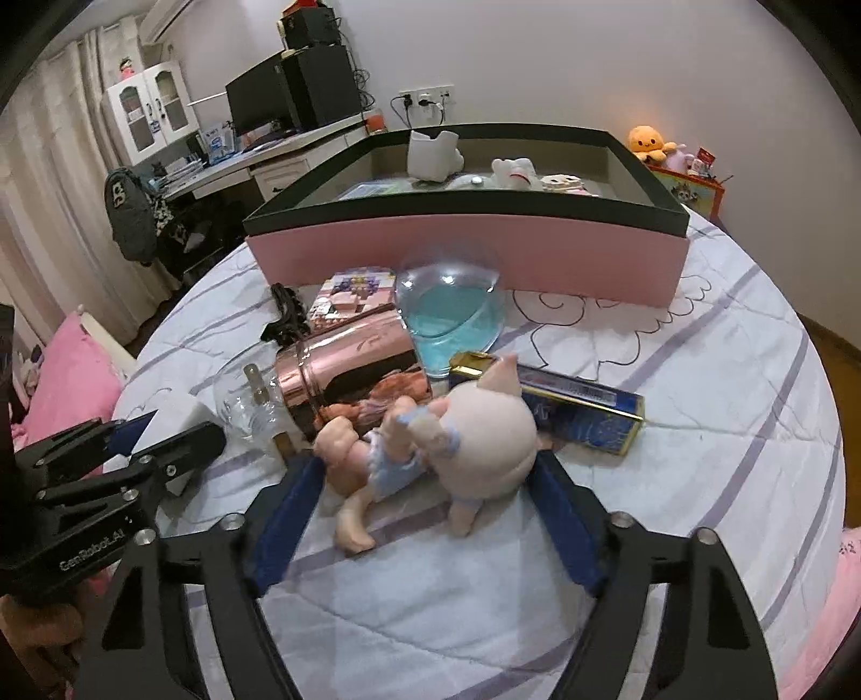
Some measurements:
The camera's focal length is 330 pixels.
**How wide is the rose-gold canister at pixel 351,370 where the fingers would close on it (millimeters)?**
50

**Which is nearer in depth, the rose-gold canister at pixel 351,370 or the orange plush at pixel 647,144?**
rose-gold canister

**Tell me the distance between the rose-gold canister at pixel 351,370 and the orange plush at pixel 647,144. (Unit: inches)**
47.9

